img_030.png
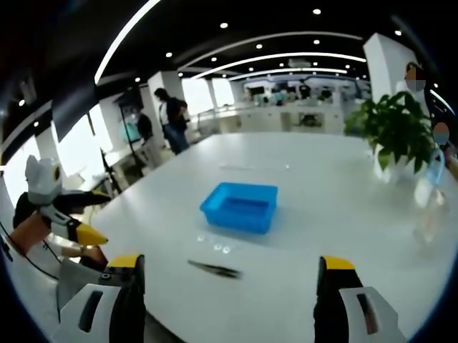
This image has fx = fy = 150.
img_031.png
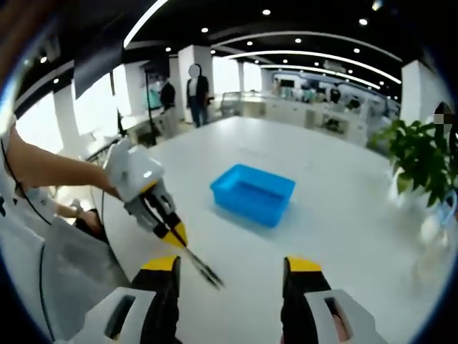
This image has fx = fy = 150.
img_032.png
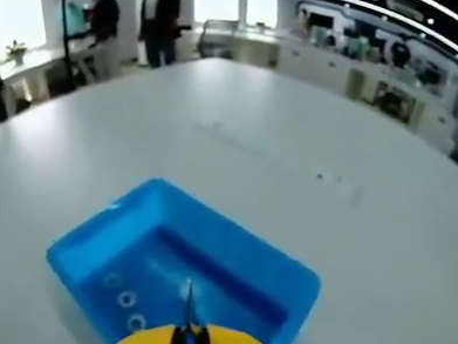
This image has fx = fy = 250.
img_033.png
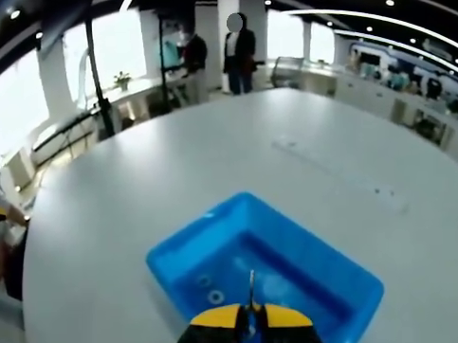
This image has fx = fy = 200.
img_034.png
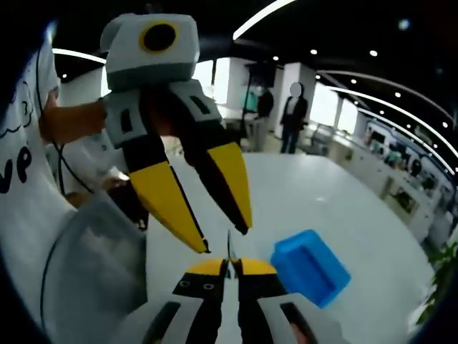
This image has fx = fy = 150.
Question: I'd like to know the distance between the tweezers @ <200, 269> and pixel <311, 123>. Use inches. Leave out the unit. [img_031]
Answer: 123.0

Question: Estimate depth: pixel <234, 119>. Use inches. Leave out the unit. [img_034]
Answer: 82.0

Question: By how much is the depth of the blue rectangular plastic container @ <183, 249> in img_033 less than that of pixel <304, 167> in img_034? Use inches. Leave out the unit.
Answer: 23.5

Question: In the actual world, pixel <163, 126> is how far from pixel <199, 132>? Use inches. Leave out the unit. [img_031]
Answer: 64.0

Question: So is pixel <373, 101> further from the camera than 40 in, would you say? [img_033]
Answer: Yes.

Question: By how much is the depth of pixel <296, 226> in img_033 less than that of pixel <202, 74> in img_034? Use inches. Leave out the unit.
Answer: 106.8

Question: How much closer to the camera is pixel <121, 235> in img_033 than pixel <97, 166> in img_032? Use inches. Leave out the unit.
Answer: 3.0

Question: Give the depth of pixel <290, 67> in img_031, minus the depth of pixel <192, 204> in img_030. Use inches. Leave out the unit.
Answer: 125.8

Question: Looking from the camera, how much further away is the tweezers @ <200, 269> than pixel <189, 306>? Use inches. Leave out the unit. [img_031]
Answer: 2.3

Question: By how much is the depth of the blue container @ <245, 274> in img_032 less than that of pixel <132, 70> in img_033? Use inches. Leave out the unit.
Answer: 106.8

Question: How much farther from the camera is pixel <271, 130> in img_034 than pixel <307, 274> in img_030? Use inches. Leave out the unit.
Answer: 144.4

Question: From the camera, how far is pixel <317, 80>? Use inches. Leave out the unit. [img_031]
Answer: 128.8

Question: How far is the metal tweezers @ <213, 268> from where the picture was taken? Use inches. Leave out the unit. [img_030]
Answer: 10.6

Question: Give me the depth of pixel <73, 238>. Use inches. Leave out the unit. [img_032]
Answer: 6.5

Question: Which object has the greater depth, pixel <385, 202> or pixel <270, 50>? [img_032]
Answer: pixel <270, 50>

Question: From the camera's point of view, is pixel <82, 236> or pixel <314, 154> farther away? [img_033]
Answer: pixel <314, 154>

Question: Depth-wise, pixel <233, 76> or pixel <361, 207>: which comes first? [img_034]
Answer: pixel <361, 207>

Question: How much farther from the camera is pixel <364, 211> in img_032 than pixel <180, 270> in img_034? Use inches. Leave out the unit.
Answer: 2.0

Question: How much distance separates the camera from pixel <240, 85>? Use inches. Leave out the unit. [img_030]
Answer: 177.7

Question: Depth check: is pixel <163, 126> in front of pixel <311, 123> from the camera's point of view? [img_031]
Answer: Yes.

